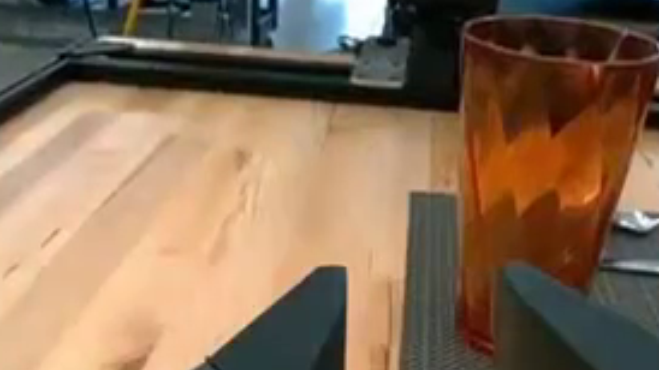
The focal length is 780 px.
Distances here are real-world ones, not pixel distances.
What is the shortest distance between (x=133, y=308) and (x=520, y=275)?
343mm

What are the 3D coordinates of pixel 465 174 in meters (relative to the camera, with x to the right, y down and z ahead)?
(0.065, -0.005, 0.371)

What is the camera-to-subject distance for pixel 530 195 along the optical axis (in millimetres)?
347

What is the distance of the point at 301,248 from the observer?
480mm

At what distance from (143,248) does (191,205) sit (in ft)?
0.210

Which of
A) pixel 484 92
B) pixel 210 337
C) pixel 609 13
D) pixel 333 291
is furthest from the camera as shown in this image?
pixel 609 13

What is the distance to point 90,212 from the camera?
0.520 m

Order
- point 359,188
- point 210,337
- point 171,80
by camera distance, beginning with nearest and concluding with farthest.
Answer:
point 210,337, point 359,188, point 171,80

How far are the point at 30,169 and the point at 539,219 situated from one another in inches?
15.45

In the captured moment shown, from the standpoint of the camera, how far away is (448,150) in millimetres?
644

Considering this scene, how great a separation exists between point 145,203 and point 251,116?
0.196 metres

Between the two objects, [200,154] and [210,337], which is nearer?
[210,337]

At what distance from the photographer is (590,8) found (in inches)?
39.72

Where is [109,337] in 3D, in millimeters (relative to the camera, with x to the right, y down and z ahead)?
(-109, 76, 391)

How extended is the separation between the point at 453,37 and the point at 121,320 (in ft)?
1.440

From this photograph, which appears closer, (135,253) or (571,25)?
(571,25)

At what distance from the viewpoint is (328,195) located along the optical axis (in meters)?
0.555

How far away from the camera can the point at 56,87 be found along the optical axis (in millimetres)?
765

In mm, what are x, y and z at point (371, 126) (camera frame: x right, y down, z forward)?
(38, -53, 696)

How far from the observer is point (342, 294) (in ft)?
0.319

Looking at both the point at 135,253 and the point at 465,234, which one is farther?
the point at 135,253

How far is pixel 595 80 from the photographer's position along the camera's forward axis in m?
0.321

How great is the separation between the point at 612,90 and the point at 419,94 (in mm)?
430
